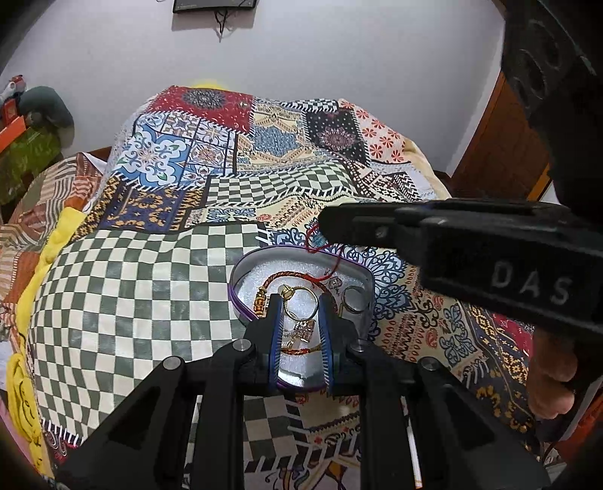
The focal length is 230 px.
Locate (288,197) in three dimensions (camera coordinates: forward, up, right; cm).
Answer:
(25.2, 5.0, -1.5)

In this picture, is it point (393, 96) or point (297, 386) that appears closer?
point (297, 386)

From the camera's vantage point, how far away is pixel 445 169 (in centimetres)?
188.3

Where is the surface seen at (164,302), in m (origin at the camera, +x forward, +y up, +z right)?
(0.144, -0.043, -0.100)

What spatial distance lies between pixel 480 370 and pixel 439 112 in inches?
75.59

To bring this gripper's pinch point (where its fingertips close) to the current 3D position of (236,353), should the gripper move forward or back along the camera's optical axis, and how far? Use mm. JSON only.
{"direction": "back", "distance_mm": 57}

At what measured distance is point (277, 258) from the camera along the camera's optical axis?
0.542ft

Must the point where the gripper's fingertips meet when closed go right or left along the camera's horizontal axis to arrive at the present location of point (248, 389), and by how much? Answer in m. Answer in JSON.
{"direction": "left", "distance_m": 0.018}

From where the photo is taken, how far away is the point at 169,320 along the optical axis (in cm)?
14.0

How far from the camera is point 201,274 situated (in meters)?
0.166

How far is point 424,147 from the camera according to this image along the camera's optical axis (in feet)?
5.367

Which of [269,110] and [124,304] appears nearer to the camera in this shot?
[124,304]

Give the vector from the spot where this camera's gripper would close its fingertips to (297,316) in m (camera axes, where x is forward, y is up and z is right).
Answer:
(0.016, -0.013, -0.003)

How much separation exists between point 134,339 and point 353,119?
666mm

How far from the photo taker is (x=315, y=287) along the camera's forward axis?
164 mm

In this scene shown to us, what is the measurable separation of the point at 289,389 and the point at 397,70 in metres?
1.648

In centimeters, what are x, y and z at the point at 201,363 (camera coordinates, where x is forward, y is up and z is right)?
(7.2, -4.4, -3.7)

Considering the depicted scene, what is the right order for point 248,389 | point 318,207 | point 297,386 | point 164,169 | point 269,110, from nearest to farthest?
point 248,389, point 297,386, point 318,207, point 164,169, point 269,110

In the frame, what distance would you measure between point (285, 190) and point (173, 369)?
0.236 metres

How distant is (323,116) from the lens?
0.566 meters

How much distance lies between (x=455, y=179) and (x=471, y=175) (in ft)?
0.646

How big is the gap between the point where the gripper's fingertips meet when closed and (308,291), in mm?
30

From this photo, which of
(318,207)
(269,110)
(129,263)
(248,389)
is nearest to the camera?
(248,389)

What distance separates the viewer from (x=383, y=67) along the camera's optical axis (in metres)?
1.062

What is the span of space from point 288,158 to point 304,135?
0.504 feet

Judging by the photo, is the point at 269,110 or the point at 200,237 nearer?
the point at 200,237

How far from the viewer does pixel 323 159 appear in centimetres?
39.1
